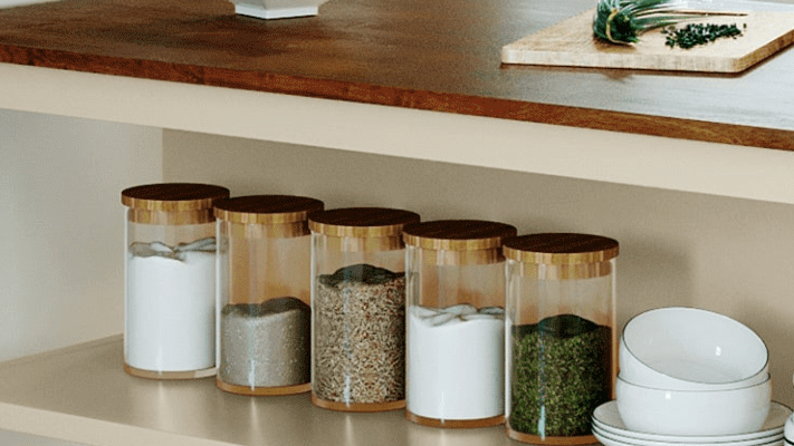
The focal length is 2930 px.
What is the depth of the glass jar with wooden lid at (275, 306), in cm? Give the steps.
Edges: (268, 194), (268, 394)
True size: about 19.7 cm
Apparent size = 394 - 194 = 200 px
Depth = focal length * true size / apparent size = 2930 * 19.7 / 200 = 288.6 cm
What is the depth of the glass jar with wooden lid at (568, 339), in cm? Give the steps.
Edges: (560, 232), (560, 445)
True size: about 19.6 cm
Apparent size = 445 - 232 = 213 px
Depth = focal length * true size / apparent size = 2930 * 19.6 / 213 = 269.6 cm
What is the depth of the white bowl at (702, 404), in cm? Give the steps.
Edges: (616, 406), (770, 405)
True size: about 13.5 cm
Apparent size = sqrt((770 - 616)^2 + (406 - 405)^2) = 154 px
Depth = focal length * true size / apparent size = 2930 * 13.5 / 154 = 256.9 cm
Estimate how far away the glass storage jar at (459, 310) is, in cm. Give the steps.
Edges: (460, 221), (452, 426)
True size: about 19.2 cm
Apparent size = sqrt((460 - 452)^2 + (426 - 221)^2) = 205 px
Depth = focal length * true size / apparent size = 2930 * 19.2 / 205 = 274.4 cm
